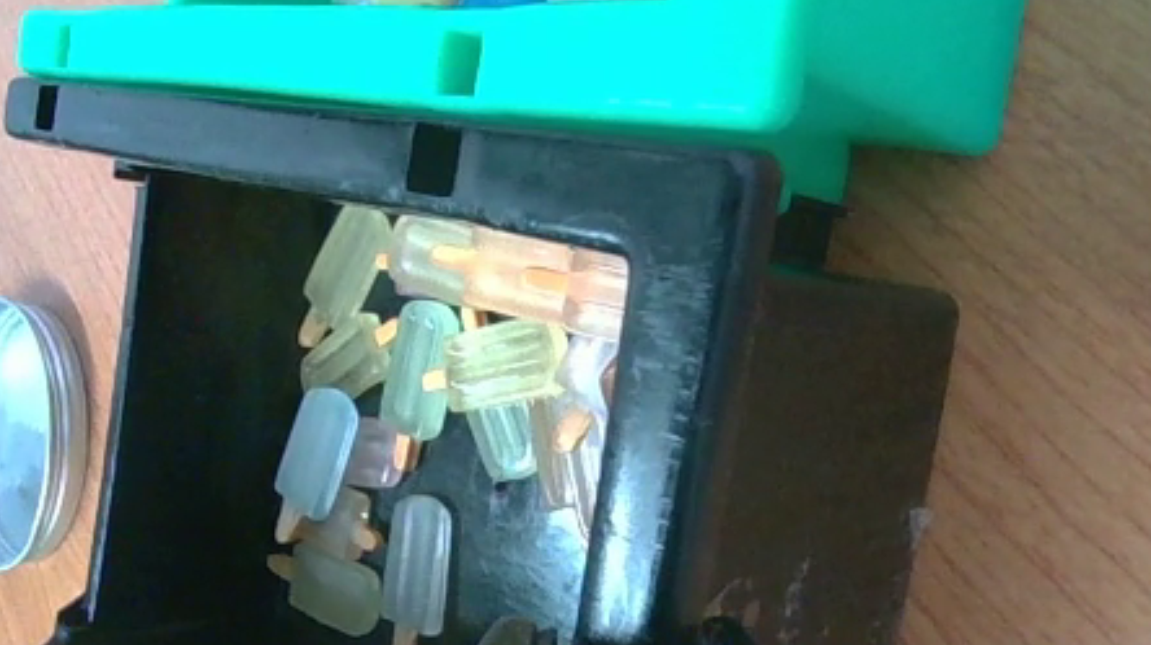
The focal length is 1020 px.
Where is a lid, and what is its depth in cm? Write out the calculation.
Location: (14, 439)
Edges: (12, 301), (12, 565)
Span in the image = 565 - 301 = 264 px
Actual span ≈ 8.4 cm
Distance = focal length × actual span / span in the image = 1020 × 8.4 / 264 = 32.5 cm
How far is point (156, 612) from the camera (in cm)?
21.5
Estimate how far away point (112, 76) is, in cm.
14.5
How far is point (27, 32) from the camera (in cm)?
16.3
